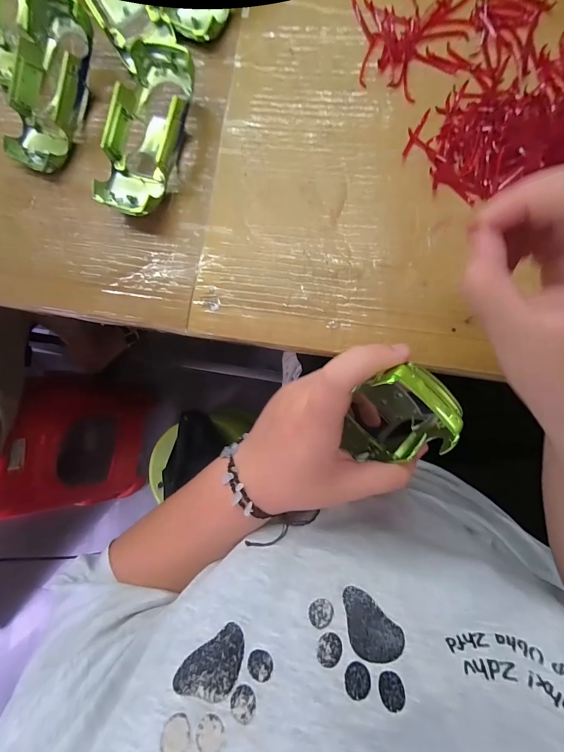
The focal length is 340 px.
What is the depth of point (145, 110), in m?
0.262
